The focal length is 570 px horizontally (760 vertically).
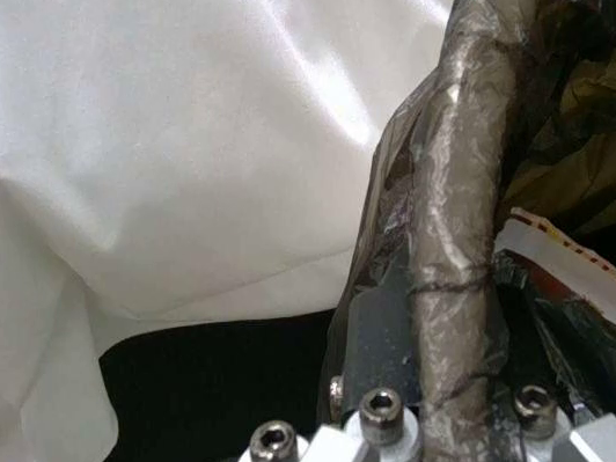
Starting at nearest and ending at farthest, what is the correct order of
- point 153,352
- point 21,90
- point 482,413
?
point 482,413, point 21,90, point 153,352

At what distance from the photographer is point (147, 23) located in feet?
0.680

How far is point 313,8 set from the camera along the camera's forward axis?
242 mm

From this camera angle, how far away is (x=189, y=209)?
227 mm

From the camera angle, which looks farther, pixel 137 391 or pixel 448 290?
pixel 137 391

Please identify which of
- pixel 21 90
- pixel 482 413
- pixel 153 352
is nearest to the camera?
pixel 482 413

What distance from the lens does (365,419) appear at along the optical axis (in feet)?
0.321

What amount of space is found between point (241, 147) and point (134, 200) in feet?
0.137

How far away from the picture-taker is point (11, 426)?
0.921 ft

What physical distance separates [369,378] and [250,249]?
14.4 centimetres

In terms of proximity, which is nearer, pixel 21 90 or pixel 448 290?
pixel 448 290

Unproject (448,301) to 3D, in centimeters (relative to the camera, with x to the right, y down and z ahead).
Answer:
(2.7, 1.0, 10.3)

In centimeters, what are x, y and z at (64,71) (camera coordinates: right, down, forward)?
(-8.0, -4.0, 20.0)

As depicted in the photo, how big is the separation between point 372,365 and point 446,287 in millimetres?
19

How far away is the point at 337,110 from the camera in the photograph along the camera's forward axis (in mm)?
240

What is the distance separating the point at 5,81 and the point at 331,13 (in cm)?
12.3

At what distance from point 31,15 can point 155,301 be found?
9.5 centimetres

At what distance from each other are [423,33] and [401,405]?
0.585ft

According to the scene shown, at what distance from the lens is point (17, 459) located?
298 millimetres

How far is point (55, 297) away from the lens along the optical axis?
22.8 centimetres

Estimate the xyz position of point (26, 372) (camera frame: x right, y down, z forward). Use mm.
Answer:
(-107, 41, 233)

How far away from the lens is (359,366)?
0.112 m
